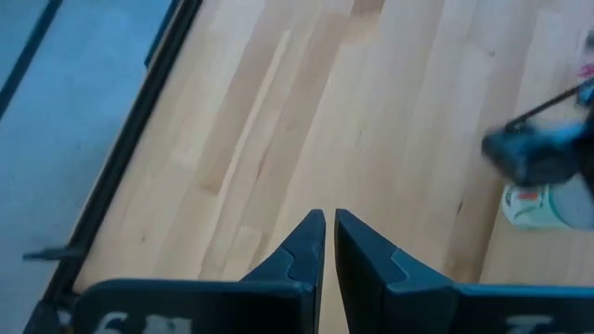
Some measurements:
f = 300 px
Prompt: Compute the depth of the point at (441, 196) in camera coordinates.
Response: 16.8 inches

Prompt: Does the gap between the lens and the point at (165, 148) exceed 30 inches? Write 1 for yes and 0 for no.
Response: 0

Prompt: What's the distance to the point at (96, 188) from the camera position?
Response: 17.0 inches

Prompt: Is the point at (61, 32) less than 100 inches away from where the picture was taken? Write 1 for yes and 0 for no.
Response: 1

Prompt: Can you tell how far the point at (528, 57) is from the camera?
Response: 18.3 inches

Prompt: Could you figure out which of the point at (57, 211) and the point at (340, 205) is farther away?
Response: the point at (57, 211)

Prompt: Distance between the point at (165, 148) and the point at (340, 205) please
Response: 10.8 inches

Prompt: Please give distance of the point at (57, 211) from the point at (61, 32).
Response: 34.9 inches

